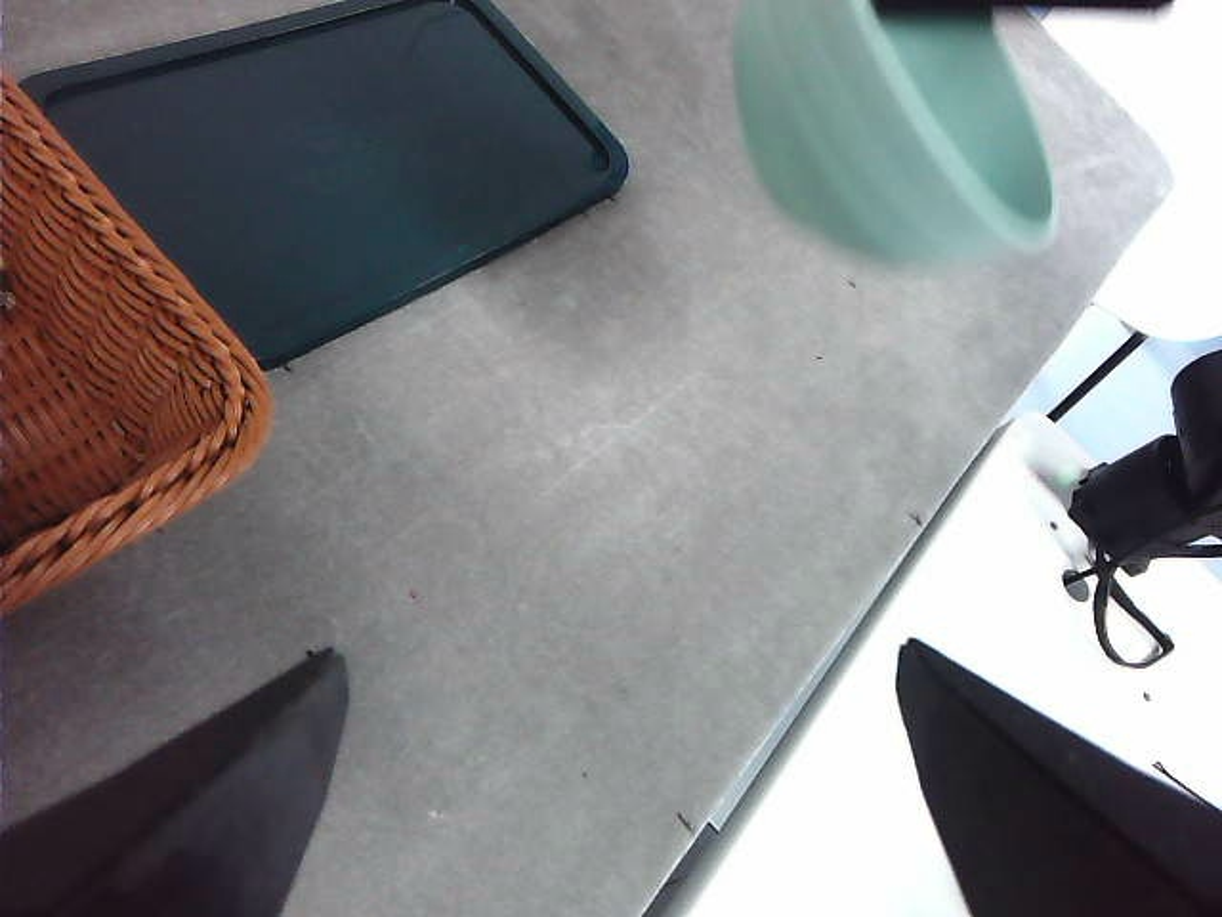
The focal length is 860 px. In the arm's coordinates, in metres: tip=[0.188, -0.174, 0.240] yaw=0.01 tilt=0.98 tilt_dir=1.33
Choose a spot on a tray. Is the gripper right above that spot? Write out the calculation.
Tray: at (323, 153)
Where the gripper would land: (403, 878)
Offset right in the picture ~ -0.084 m
Offset up in the picture ~ 0.309 m
Picture right, in the arm's axes = (cos(yaw), sin(yaw)) = (cos(0.01), sin(0.01)) = (1.000, 0.010)
Picture up, in the arm's axes = (-sin(yaw), cos(yaw)) = (-0.010, 1.000)
Move = offset right * picture right + offset up * picture up = -0.084 * (1.000, 0.010) + 0.309 * (-0.010, 1.000) = (-0.087, 0.308) m
New position = tip + move = (0.188, -0.174) + (-0.087, 0.308) = (0.101, 0.134) m
Distance to move = sqrt((-0.087)**2 + 0.308**2) = 0.320 m
Lined up (within 0.02 m)? 0.320 >= 0.02, so no
